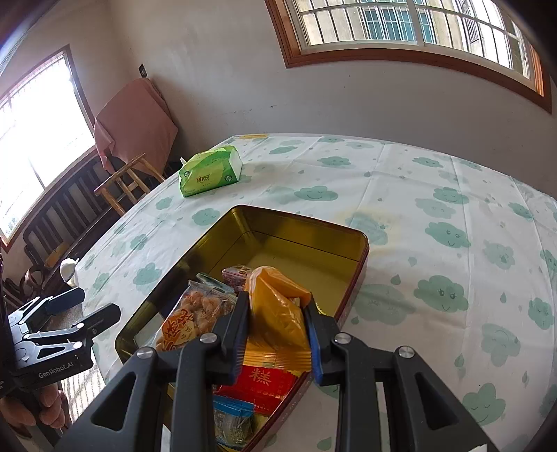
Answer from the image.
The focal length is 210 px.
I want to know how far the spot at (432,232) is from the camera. Approximately 0.222 m
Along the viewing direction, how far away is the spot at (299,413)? Approximately 0.134 m
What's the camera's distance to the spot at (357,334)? Approximately 0.172 m
